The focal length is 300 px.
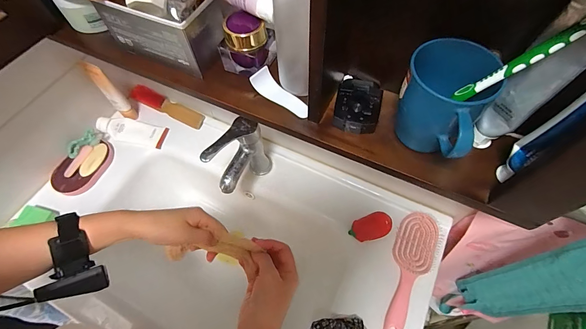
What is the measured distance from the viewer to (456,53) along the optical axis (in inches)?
11.75

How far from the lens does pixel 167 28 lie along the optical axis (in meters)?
0.362

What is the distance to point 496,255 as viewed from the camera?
1.838 feet

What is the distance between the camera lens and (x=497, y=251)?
1.806 feet

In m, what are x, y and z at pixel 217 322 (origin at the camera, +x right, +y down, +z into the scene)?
(-0.154, 0.321, 0.610)

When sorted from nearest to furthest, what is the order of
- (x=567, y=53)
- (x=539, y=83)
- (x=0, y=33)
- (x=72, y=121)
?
(x=567, y=53) → (x=539, y=83) → (x=0, y=33) → (x=72, y=121)

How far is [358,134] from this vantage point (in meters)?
0.366

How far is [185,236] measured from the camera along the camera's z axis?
1.306 ft

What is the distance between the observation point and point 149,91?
2.448 ft

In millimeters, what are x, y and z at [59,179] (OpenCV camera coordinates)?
(-501, 31, 646)

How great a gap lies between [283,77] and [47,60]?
0.482 m

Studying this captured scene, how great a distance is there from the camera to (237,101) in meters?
0.403

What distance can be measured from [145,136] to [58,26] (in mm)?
277

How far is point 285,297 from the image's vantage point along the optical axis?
36.0 centimetres

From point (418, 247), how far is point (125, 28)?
0.595 m

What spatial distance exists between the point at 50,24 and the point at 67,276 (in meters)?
0.383

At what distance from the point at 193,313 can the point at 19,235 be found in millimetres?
384

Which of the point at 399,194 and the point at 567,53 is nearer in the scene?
the point at 567,53

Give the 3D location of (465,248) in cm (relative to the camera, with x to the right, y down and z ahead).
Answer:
(32.3, 15.7, 56.3)

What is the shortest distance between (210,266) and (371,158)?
50.9 cm

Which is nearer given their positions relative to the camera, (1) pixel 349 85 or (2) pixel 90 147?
(1) pixel 349 85

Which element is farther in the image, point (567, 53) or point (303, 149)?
point (303, 149)

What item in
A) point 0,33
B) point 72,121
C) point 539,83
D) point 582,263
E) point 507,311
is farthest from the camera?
point 72,121
